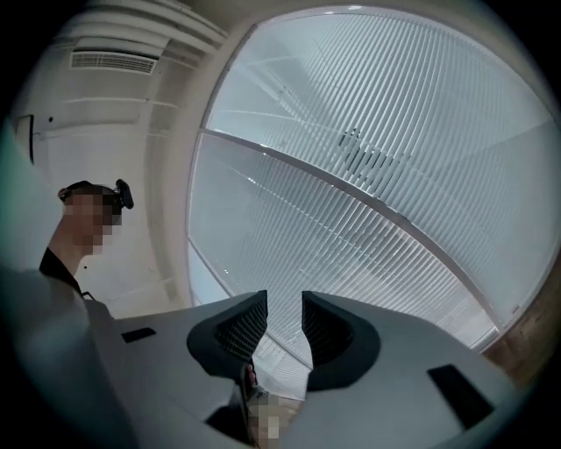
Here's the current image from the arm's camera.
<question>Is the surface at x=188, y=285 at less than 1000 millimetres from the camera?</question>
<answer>no</answer>
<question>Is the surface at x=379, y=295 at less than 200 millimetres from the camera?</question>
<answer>no</answer>
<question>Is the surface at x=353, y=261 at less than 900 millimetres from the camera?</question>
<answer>yes</answer>
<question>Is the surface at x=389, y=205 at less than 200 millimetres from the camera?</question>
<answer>no</answer>
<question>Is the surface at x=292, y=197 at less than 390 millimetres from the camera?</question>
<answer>no</answer>
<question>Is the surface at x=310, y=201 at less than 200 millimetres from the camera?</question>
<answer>no</answer>
